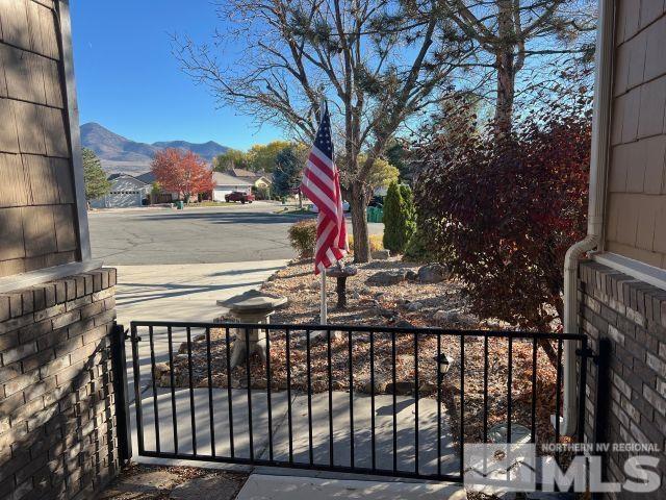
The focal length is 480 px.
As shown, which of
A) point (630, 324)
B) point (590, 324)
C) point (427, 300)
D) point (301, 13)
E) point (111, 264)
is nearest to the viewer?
point (630, 324)

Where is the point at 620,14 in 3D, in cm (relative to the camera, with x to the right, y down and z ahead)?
(134, -110, 222)

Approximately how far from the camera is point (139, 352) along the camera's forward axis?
523cm

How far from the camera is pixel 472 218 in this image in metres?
3.22

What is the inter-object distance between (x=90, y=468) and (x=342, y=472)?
1.43 meters

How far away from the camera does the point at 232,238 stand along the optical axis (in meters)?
20.7

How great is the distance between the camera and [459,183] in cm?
332

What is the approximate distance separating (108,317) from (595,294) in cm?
268

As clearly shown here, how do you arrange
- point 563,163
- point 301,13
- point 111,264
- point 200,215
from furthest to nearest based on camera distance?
1. point 200,215
2. point 111,264
3. point 301,13
4. point 563,163

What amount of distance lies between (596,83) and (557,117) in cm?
106

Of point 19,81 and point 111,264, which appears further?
point 111,264

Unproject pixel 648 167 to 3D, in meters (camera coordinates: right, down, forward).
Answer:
(1.26, -0.33, 1.90)

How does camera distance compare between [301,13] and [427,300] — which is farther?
[301,13]

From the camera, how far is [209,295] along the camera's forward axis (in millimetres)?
8430

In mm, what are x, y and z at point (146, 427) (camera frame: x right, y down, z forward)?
(-1406, 1335, 3584)

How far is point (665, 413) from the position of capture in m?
1.68

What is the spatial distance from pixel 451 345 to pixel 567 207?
2.48m

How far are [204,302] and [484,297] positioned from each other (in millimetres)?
5392

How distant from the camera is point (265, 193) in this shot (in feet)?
253

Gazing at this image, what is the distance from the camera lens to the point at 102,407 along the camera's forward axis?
279 centimetres

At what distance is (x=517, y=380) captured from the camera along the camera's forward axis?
4176 millimetres

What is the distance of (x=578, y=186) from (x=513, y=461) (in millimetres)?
1797

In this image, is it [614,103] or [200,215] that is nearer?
[614,103]
